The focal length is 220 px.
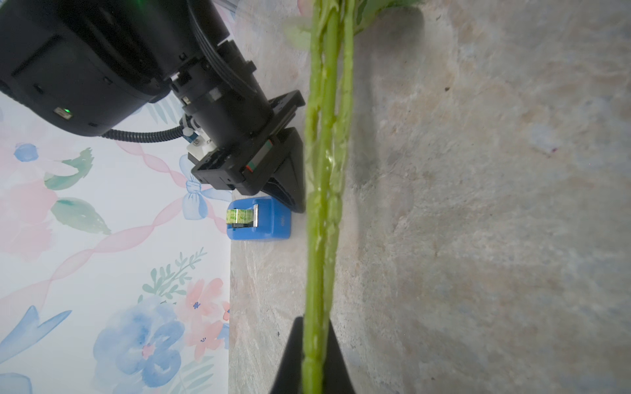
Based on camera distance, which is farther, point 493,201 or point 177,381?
point 177,381

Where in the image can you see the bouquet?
(324, 170)

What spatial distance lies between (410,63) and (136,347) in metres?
0.564

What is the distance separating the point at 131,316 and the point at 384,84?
528 mm

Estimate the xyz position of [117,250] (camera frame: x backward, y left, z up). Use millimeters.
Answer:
(-408, 359, -86)

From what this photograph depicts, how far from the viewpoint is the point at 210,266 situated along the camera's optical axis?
1.592 ft

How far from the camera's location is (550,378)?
0.091 m

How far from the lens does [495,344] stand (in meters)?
0.106

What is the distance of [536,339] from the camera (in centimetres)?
9.5

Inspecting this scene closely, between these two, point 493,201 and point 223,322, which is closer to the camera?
point 493,201

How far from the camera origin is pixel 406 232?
0.485 feet

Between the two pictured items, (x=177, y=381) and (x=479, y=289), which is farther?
(x=177, y=381)

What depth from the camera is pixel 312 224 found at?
70mm

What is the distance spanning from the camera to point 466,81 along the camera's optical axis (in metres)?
0.124

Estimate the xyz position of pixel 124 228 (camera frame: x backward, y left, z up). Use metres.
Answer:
(-0.419, 0.355, -0.050)

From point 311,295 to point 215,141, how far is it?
0.151 m

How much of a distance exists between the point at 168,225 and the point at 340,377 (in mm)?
500

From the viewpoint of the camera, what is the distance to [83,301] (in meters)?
0.372
